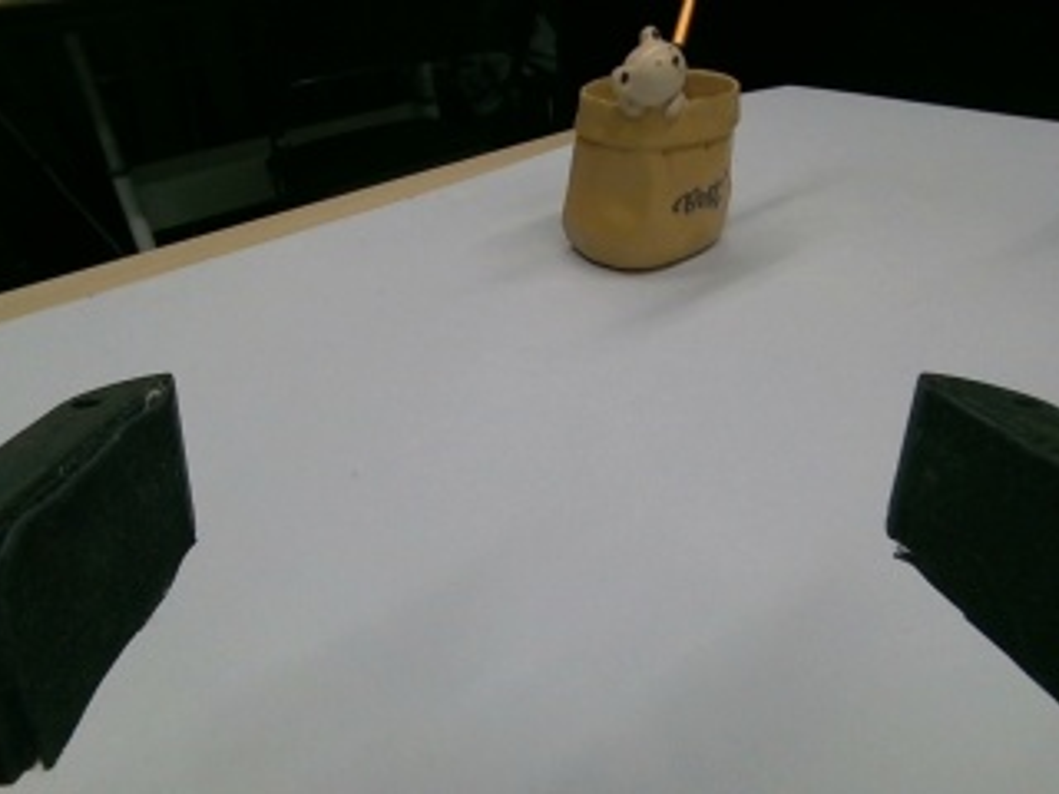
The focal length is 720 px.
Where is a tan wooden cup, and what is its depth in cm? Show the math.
Position in the image: (653, 160)
Edge pixels: (640, 270), (655, 109)
Size in the image = sqrt((655 - 640)**2 + (270 - 109)**2) = 162 px
True size ~ 7.3 cm
Distance from the camera = focal length * true size / size in the image = 720 * 7.3 / 162 = 32.4 cm
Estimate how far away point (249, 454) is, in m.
0.26
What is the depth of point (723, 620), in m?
0.18
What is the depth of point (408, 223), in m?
0.43
